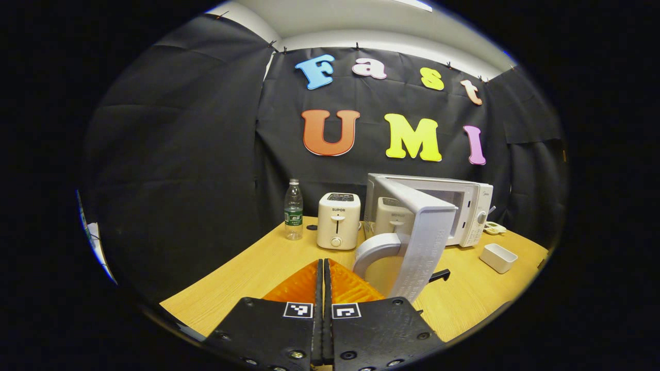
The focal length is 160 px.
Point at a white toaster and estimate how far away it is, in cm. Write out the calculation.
Position in the image: (337, 204)
Opposite edges: (318, 220), (359, 222)
Span in the image = sqrt((359 - 318)^2 + (222 - 220)^2) = 41 px
True span: about 11.1 cm
Depth = focal length * true span / span in the image = 160 * 11.1 / 41 = 43.3 cm
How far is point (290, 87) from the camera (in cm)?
78.5
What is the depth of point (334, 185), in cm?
80.0
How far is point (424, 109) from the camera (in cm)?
75.3
